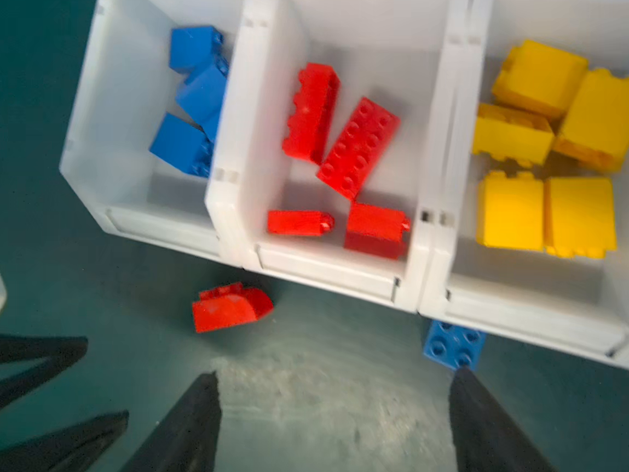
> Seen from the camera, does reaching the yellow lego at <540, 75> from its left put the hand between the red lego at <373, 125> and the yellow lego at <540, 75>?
yes
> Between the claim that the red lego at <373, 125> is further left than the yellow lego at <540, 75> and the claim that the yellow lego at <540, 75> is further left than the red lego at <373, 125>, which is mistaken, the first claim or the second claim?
the second claim
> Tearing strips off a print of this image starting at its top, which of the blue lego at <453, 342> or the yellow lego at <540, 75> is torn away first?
the yellow lego
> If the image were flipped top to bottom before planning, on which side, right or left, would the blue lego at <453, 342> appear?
right
